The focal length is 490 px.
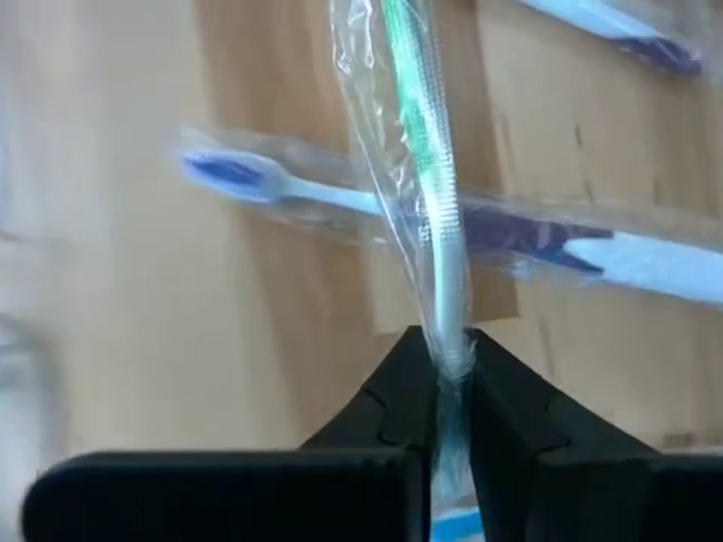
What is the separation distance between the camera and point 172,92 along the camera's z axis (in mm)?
162

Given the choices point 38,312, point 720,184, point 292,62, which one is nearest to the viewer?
point 720,184

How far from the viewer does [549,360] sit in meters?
0.13

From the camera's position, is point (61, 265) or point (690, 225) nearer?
point (690, 225)

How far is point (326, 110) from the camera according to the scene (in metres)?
0.15

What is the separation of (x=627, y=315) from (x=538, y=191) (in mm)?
42

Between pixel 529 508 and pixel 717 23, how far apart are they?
13.8 centimetres

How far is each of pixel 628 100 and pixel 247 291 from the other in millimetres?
124

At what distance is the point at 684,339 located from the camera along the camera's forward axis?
0.408ft

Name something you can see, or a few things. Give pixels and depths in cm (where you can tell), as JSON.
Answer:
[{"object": "purple brush", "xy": [520, 240], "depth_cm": 13.1}, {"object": "green brush", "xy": [420, 166]}]

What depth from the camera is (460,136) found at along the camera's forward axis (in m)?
0.14

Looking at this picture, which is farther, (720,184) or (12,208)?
(12,208)

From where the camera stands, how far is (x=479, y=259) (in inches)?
5.35

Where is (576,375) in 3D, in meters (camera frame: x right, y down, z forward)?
(0.060, 0.029, 0.131)

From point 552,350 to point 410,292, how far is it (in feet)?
0.14

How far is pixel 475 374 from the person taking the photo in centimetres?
8.2

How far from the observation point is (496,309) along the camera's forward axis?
0.447 feet

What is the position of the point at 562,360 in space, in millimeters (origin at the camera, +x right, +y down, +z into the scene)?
(56, 25, 132)
